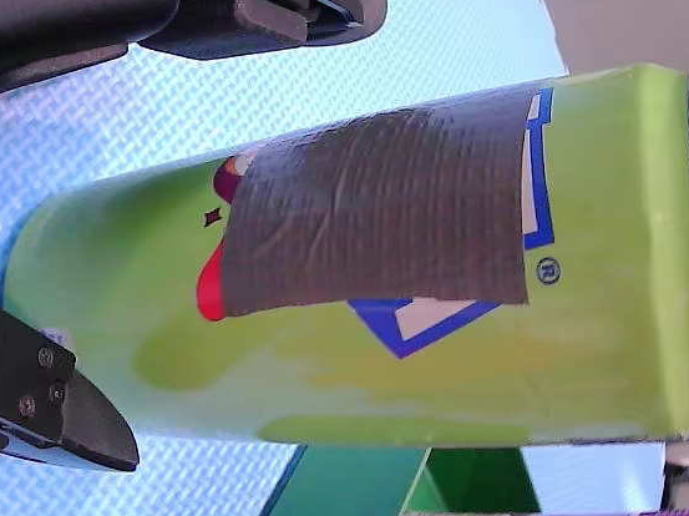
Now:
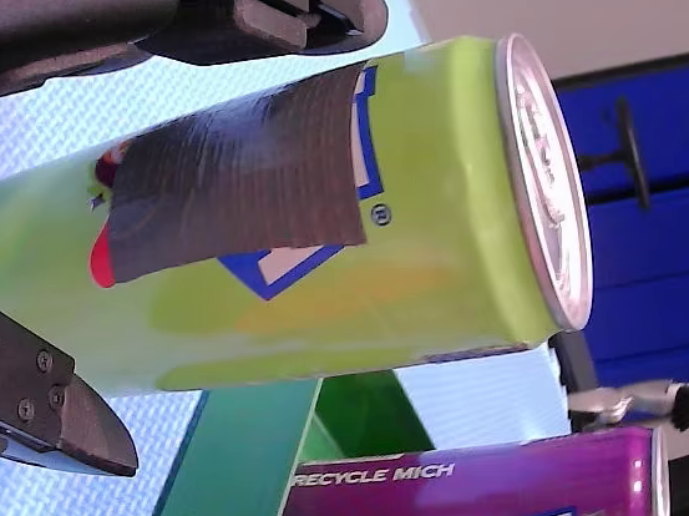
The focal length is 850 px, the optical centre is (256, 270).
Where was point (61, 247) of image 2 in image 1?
[166, 266]
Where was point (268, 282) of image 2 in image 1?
[404, 337]
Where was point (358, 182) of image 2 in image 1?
[525, 228]
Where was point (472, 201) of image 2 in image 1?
[656, 265]
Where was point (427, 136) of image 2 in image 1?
[610, 180]
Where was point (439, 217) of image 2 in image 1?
[616, 280]
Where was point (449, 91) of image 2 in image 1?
[636, 128]
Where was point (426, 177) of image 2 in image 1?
[606, 230]
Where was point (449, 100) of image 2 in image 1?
[636, 138]
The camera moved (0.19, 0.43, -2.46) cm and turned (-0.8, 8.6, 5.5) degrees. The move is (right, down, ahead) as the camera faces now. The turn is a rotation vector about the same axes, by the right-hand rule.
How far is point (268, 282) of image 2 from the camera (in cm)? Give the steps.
Same point in image 1: (404, 337)
Lens distortion: small
Corrected for the turn = (404, 337) rotated by (0.8, -8.6, -5.5) degrees = (280, 316)
Parallax in y = 316 - 282 = 34 px
Pixels from centre = 316 - 270 = 46 px
Depth = (focal length * move down - pixels from centre * move ahead) / parallax = (850 * 0.43 - 46 * (-2.46)) / 34 = (365.5 - (-113.16)) / 34 = 478.66 / 34 = 14.1 cm
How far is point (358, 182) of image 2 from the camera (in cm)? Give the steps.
Same point in image 1: (525, 228)
Lens distortion: too large to triangulate
Depth by eye: about 13.3 cm
